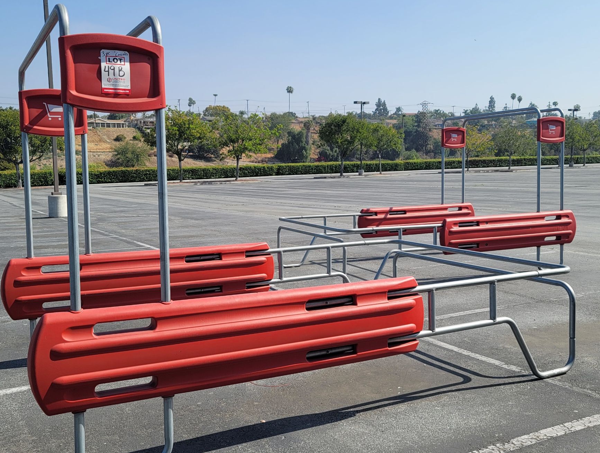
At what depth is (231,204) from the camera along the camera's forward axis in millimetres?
25833

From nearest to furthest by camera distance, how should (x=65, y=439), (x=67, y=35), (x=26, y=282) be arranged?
(x=67, y=35) < (x=65, y=439) < (x=26, y=282)

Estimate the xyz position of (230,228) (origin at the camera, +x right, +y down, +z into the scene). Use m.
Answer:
(-1.88, 0.04, 16.17)

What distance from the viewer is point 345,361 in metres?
4.18

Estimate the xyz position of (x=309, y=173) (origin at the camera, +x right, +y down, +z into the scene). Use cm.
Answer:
(108, -584, 6660)

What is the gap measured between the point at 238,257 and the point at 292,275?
11.3 feet

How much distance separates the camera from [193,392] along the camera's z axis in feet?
16.0

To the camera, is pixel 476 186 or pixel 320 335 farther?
pixel 476 186

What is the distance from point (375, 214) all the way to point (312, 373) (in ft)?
19.7

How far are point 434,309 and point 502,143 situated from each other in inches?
2900

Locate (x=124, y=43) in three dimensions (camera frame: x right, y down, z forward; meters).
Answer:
(-1.00, -1.04, 3.39)

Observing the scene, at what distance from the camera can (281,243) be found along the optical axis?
12960 millimetres

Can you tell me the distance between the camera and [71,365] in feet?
10.7

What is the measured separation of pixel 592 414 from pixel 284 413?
2.19 meters

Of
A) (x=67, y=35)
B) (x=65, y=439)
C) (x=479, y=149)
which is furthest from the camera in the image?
(x=479, y=149)

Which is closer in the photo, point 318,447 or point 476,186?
point 318,447

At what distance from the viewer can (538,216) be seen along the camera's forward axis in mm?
9715

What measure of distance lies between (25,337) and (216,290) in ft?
7.21

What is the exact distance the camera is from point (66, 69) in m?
3.29

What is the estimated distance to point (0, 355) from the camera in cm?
573

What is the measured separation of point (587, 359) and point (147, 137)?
52.0 metres

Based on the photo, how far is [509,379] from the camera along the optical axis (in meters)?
5.03

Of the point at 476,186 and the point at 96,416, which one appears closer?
the point at 96,416
